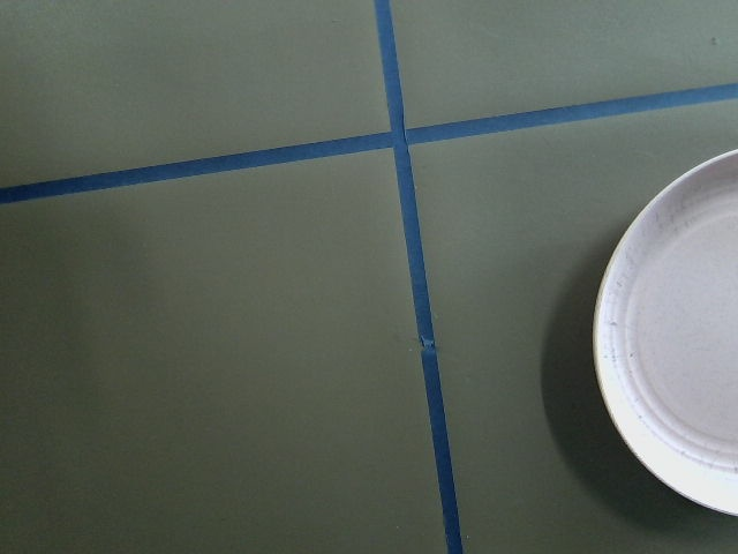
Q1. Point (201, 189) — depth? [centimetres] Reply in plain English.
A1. In camera coordinates, point (201, 189) has a depth of 34.7 cm.

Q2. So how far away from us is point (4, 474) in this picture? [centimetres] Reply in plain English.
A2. The distance from the camera to point (4, 474) is 35.7 cm.

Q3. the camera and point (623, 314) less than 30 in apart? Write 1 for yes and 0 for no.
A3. 1

